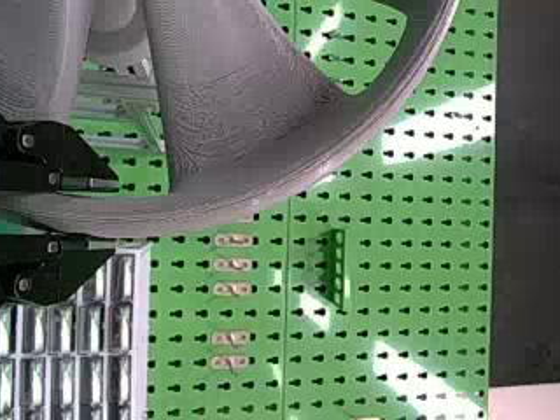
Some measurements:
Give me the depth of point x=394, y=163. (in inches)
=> 33.6
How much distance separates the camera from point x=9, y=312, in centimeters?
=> 54.0
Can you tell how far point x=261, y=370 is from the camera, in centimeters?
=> 78.3
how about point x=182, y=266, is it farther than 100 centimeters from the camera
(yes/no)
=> no
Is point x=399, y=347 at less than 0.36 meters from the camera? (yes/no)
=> no
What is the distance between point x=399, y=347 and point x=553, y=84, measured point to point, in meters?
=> 0.821
